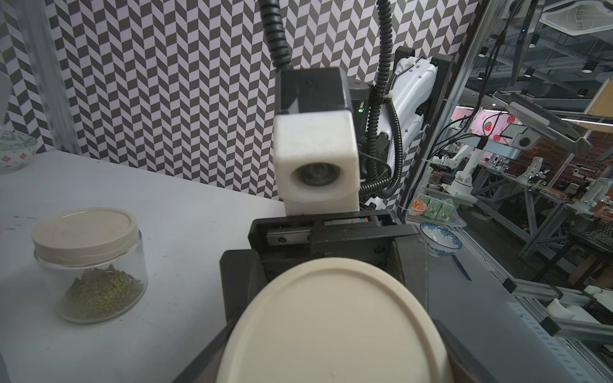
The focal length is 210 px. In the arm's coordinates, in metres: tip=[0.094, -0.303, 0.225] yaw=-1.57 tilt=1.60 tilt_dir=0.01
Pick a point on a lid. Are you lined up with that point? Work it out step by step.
Lid: at (335, 323)
Spot straight below the gripper: (321, 323)
Error right in the image ~ 0.000 m
Error up in the image ~ -0.015 m
Image right, in the arm's axes = (cos(yaw), sin(yaw)) = (cos(-1.57), sin(-1.57)) = (0.001, -1.000)
Image up, in the arm's axes = (-sin(yaw), cos(yaw)) = (1.000, 0.001)
Move = error right * image right + error up * image up = 0.000 * (0.001, -1.000) + (-0.015) * (1.000, 0.001) = (-0.015, 0.000) m
Goal = tip + move = (0.094, -0.303) + (-0.015, 0.000) = (0.079, -0.303) m
Length of the move = sqrt((-0.015)**2 + 0.000**2) = 0.015 m
Lined up (within 0.02 m)? 0.015 < 0.02, so yes
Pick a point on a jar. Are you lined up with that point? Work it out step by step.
Jar: at (88, 242)
Spot straight below the gripper: (321, 323)
Error right in the image ~ -0.222 m
Error up in the image ~ 0.115 m
Image right, in the arm's axes = (cos(yaw), sin(yaw)) = (cos(-1.57), sin(-1.57)) = (0.001, -1.000)
Image up, in the arm's axes = (-sin(yaw), cos(yaw)) = (1.000, 0.001)
Move = error right * image right + error up * image up = -0.222 * (0.001, -1.000) + 0.115 * (1.000, 0.001) = (0.115, 0.222) m
Goal = tip + move = (0.094, -0.303) + (0.115, 0.222) = (0.209, -0.081) m
Length of the move = sqrt(0.115**2 + 0.222**2) = 0.250 m
Lined up (within 0.02 m)? 0.250 >= 0.02, so no
